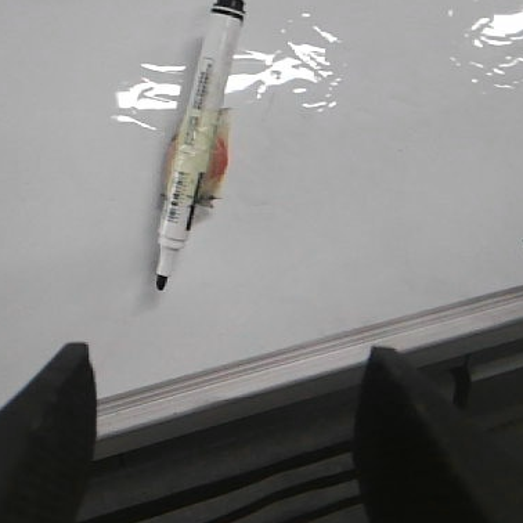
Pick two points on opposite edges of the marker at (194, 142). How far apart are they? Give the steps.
Actual span ≈ 1.7 cm
Endpoints: (177, 139), (213, 146)
Span in pixels = √((213 - 177)² + (146 - 139)²) = 37 px
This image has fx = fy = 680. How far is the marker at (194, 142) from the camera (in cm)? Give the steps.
Depth = focal length × actual span / span in pixels = 680 × 1.7 / 37 = 31.2 cm
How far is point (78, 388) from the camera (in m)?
0.099
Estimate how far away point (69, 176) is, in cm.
32.0
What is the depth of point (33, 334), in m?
0.323
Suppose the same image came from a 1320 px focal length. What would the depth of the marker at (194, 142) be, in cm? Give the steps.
Depth = focal length × actual span / span in pixels = 1320 × 1.7 / 37 = 60.6 cm
